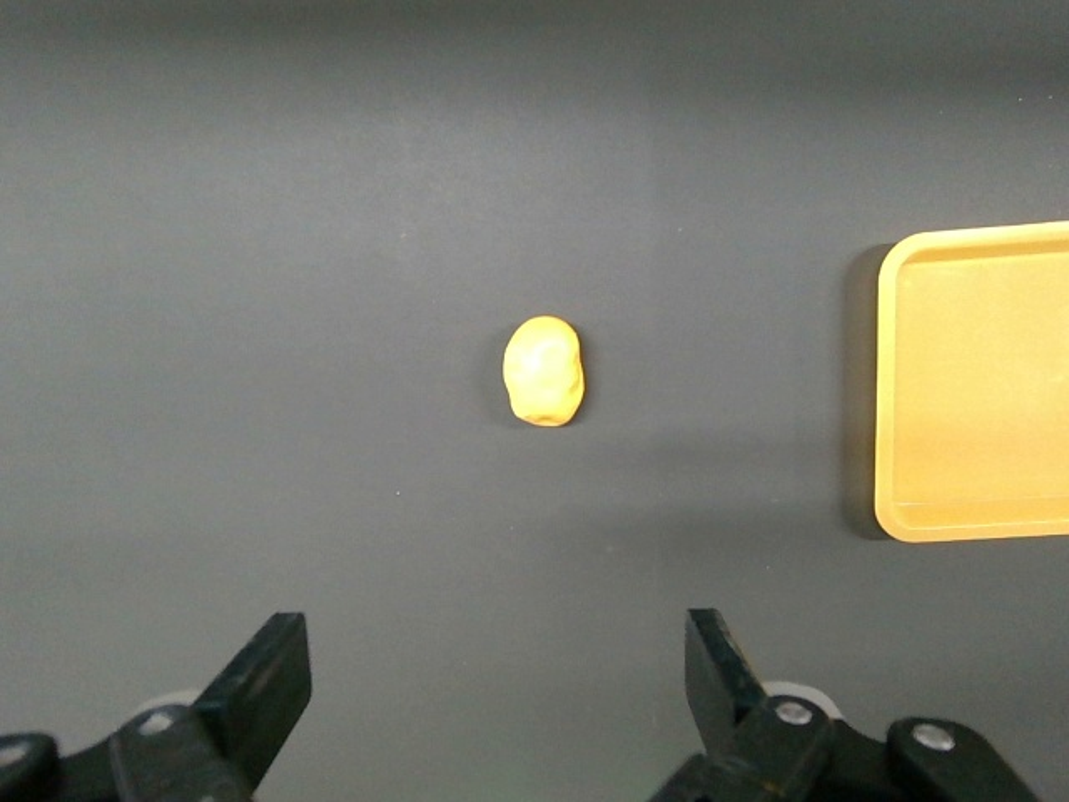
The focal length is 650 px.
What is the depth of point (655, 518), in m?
0.60
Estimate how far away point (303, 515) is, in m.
0.61
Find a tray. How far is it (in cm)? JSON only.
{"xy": [977, 383], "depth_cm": 56.0}
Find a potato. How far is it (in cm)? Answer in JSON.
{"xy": [545, 373], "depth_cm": 52.4}
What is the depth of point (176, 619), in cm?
63.9
